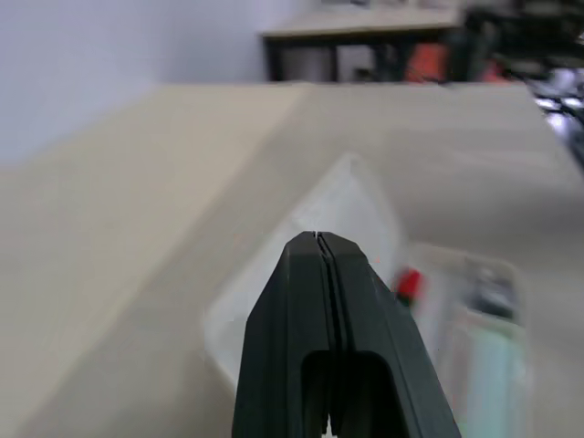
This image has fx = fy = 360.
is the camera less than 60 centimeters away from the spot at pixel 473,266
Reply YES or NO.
YES
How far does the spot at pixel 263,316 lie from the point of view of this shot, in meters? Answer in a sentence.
Looking through the camera, the spot at pixel 263,316 is about 0.067 meters away.
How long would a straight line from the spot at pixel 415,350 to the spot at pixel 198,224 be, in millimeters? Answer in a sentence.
The segment joining the spot at pixel 415,350 and the spot at pixel 198,224 has a length of 317 millimeters.
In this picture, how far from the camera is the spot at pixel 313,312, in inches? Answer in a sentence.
The spot at pixel 313,312 is at a depth of 2.5 inches.
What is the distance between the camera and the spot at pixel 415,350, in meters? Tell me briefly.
The depth of the spot at pixel 415,350 is 0.062 meters.
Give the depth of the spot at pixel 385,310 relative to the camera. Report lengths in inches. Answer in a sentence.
The spot at pixel 385,310 lies at roughly 2.6 inches from the camera.
